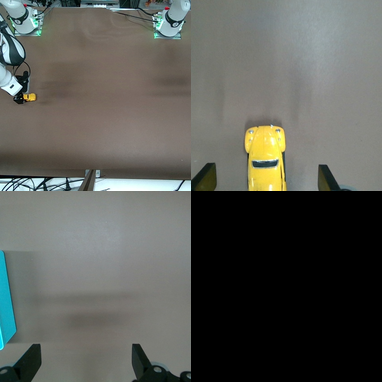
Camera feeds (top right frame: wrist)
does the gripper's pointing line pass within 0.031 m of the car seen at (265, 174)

yes

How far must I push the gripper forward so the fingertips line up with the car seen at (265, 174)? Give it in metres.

0.019 m

